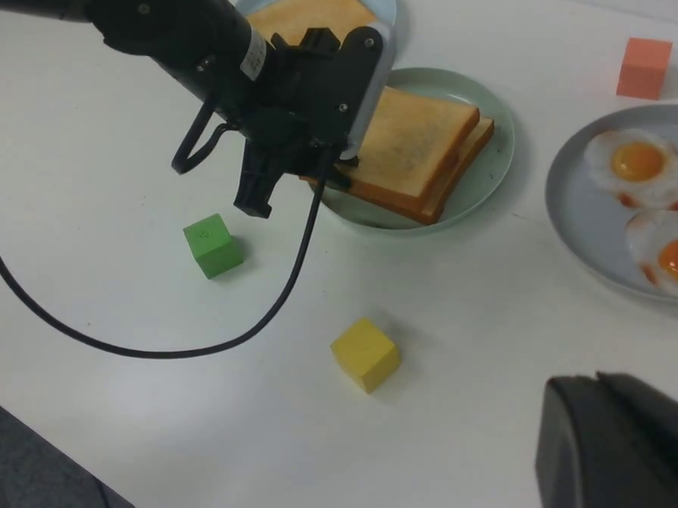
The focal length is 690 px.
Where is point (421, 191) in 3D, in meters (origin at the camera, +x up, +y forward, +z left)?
(0.050, 0.553, -0.066)

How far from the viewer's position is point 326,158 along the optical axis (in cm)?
49.2

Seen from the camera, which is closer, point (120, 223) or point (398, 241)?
point (398, 241)

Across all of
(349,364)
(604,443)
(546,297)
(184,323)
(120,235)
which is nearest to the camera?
(604,443)

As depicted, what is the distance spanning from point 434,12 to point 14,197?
473 millimetres

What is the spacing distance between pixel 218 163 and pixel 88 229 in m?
0.14

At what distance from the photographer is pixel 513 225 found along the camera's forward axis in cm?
56.8

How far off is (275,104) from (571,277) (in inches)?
10.31

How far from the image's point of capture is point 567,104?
626mm

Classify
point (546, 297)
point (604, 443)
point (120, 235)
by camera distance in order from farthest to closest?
point (120, 235), point (546, 297), point (604, 443)

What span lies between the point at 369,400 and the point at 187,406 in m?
0.14

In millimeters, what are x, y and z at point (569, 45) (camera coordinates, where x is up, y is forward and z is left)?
(198, 665, -218)

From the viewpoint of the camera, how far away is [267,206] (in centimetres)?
50.4

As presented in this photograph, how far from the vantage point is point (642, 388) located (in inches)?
4.06

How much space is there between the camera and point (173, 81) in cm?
74.7

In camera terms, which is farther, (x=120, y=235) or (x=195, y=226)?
(x=120, y=235)

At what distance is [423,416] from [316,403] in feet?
0.26

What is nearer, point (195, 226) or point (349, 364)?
point (349, 364)

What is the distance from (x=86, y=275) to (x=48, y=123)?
225 mm

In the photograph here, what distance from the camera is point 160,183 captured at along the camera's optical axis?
66.7 cm

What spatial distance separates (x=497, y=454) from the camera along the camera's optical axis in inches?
18.56

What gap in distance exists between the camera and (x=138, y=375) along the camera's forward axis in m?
0.56

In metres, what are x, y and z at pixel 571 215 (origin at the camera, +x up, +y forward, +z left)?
(0.031, 0.559, -0.186)
